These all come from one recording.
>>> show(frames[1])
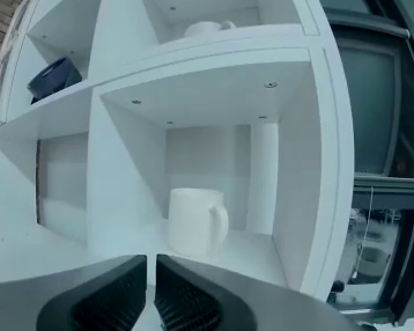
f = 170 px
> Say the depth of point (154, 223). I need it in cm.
about 36.5 cm
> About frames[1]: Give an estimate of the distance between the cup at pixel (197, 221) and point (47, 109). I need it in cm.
about 38.3 cm
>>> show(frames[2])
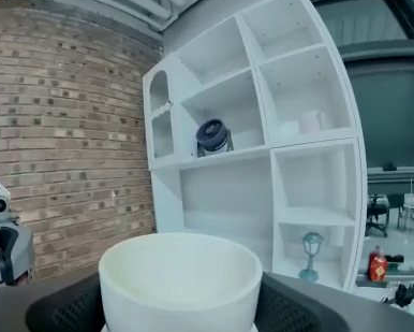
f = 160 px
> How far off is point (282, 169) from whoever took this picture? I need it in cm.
about 64.9 cm
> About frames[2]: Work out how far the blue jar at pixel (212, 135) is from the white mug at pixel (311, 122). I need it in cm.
about 42.3 cm
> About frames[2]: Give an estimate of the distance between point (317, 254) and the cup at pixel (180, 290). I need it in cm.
about 62.0 cm
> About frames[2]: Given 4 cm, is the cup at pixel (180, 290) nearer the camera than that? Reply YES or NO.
NO
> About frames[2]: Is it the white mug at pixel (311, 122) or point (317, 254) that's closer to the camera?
point (317, 254)
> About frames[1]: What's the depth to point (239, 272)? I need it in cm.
about 20.7 cm
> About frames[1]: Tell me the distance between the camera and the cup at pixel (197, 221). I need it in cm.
about 23.7 cm
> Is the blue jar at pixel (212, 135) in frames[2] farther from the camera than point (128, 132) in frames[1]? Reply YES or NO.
YES
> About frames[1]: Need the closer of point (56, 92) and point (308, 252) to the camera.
point (308, 252)
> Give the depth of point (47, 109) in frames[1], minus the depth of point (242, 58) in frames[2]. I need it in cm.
-65.6 cm
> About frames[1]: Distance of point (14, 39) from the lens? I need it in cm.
about 29.5 cm
